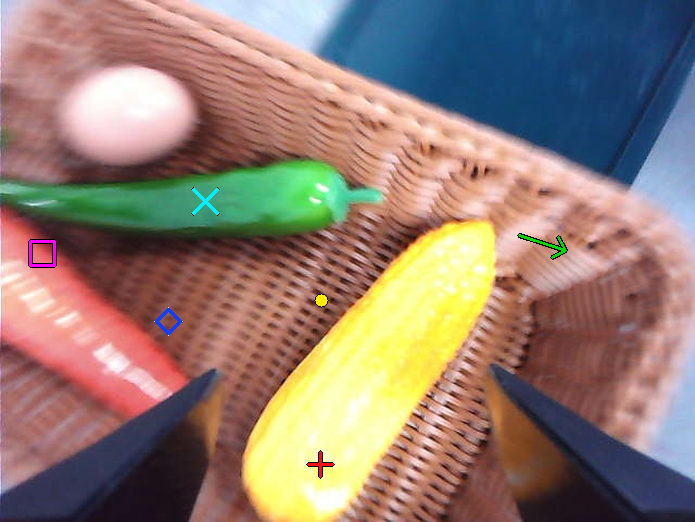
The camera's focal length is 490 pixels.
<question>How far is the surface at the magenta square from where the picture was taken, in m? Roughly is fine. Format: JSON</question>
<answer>{"answer_m": 0.21}</answer>
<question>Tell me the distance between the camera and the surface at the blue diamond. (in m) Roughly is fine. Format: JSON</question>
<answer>{"answer_m": 0.24}</answer>
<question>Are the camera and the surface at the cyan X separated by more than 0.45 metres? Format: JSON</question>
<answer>{"answer": false}</answer>
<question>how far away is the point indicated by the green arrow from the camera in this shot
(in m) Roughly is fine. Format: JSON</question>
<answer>{"answer_m": 0.19}</answer>
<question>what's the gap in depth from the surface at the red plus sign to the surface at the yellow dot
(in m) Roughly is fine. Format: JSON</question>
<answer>{"answer_m": 0.05}</answer>
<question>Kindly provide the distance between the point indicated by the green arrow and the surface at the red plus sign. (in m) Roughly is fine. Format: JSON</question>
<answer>{"answer_m": 0.12}</answer>
